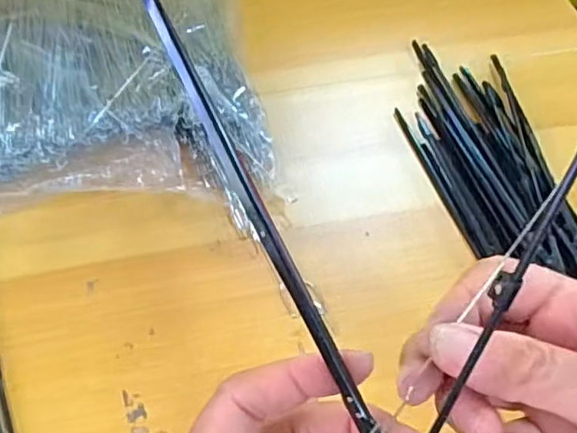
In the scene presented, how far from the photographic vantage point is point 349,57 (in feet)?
1.886

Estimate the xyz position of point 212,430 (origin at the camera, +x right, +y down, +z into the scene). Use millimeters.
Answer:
(-25, 70, 193)

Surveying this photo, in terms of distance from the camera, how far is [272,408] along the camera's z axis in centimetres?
19.3

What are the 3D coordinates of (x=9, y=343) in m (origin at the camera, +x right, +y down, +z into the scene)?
(-0.155, 0.071, 0.323)

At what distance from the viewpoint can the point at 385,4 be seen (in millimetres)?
554

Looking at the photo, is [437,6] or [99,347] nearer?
[99,347]

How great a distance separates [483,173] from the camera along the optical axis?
15.58 inches

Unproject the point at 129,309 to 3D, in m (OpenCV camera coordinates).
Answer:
(-0.092, 0.054, 0.339)

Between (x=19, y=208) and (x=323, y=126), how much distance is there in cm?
31.7

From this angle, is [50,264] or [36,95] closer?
[50,264]

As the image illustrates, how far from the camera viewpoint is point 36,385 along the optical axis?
0.311 metres

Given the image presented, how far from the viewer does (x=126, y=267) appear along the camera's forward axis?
1.158ft

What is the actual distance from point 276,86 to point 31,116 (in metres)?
0.256

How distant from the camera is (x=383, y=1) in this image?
1.815 feet

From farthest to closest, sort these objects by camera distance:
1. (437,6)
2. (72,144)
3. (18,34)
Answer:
(437,6), (18,34), (72,144)

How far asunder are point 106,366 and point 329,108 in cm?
35.7

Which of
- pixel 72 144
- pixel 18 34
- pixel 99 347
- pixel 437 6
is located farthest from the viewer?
pixel 437 6

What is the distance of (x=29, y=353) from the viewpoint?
1.052 ft

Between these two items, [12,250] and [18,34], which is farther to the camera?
[18,34]

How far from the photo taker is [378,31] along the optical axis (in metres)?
0.564

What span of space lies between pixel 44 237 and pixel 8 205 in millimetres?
35

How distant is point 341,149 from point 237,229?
0.833ft

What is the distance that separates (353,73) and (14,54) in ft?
1.019
